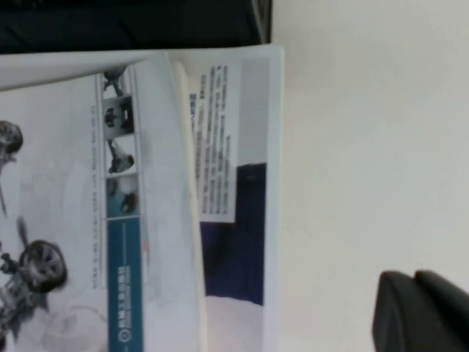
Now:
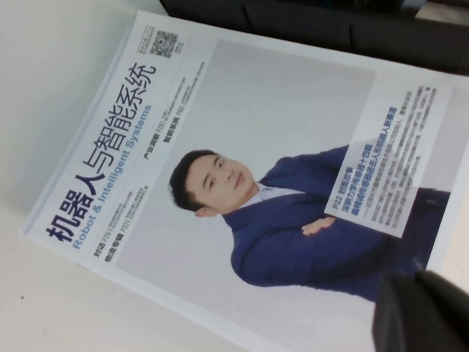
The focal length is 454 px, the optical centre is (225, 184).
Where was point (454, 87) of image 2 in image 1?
[243, 58]
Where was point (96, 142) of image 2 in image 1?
out of view
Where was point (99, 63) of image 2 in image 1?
out of view
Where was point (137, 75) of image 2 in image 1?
out of view
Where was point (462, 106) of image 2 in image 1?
[254, 76]
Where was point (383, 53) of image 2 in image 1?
[168, 42]
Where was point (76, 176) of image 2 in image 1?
out of view
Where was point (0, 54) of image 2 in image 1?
out of view
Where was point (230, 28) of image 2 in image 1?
[6, 54]
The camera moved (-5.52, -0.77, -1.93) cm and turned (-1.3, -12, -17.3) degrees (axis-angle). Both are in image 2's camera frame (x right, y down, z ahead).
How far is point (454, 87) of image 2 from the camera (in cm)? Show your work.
Match in image 1: (243, 58)
Lens distortion: small
With the camera's turn undone = (243, 58) rotated by (1.3, 12, 17.3) degrees = (380, 68)
Disparity in x = 380 - 454 = -74 px
Pixels from centre = 380 - 225 = 155 px
Depth = (focal length * move right - pixels from centre * move ahead) / disparity = (454 * (-5.52) - 155 * (-1.93)) / (-74) = (-2506.08 - (-299.15)) / (-74) = -2206.93 / (-74) = 29.8 cm
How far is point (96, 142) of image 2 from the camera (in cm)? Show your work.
Match in image 1: out of view, so can't triangulate
Depth by eye: about 38.3 cm
